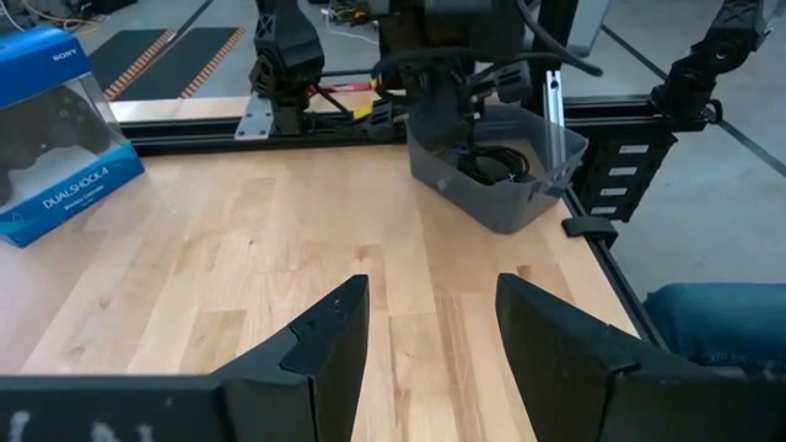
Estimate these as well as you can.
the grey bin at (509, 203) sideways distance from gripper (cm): right 11.0
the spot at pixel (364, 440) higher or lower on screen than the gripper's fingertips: lower
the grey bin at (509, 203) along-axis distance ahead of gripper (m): 0.314
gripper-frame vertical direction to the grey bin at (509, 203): down
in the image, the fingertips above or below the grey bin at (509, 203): below
